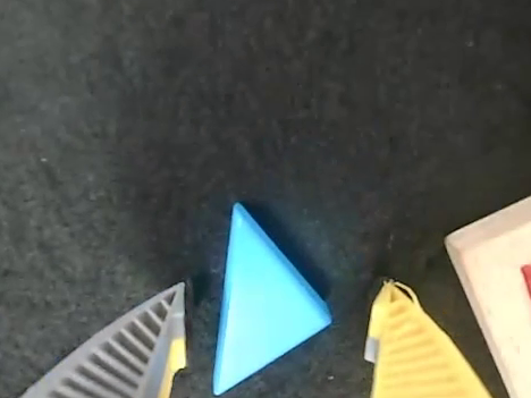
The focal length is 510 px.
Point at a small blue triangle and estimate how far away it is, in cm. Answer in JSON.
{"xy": [263, 302], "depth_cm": 11.1}
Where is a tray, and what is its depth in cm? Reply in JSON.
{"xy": [507, 260], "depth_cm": 10.8}
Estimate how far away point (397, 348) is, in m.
0.100
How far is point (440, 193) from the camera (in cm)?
10.5
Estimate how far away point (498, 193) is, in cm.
10.5
